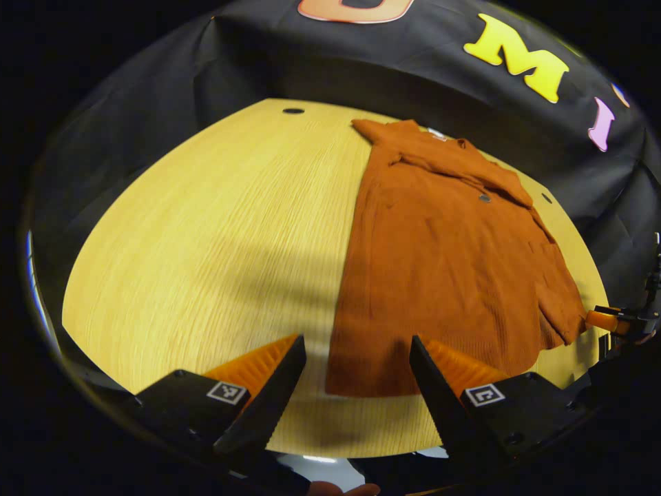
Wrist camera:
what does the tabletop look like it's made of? it looks like light wood or a wood-look laminate.
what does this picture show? a rust-orange garment is laid out on a light wooden table, with a gripper's two jaws in the foreground.
Does the gap between the lens and the wooden table near (200, 240) exceed 240 mm? Return a boolean. false
What's the 3D distance the point at (336, 110) to the point at (321, 242) (mm)? Digits only. 460
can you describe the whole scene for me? a wide, fisheye-style view looks over a pale wood-look table with a rust-orange knit garment spread on its right side. black sheeting hangs behind the table with big colorful letters on it, including a yellow m. two dark gripper jaws with orange parts and square markers reach in from the bottom, and another dark and orange device is at the right edge.
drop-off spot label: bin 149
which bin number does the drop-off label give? the label says bin 149.
